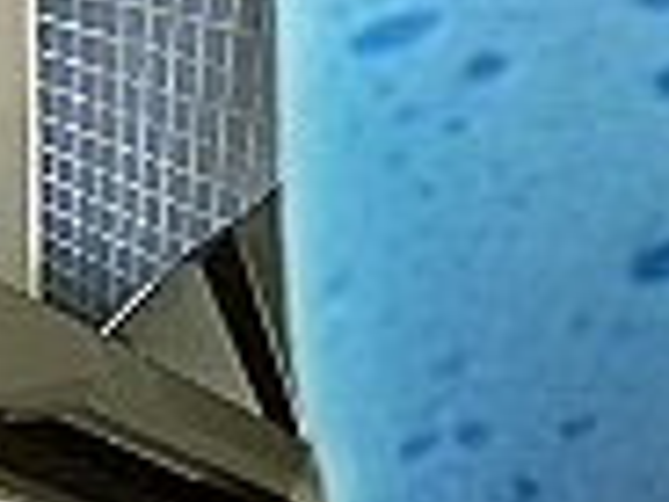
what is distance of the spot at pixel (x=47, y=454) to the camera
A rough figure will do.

27 centimeters

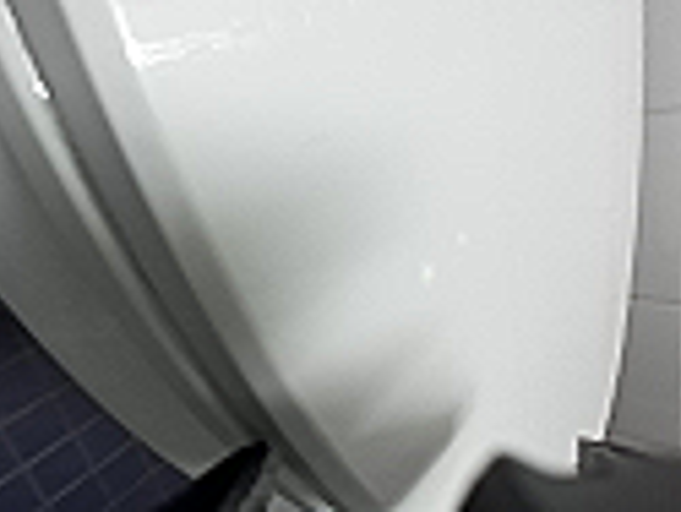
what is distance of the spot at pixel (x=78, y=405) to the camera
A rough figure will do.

51 centimeters

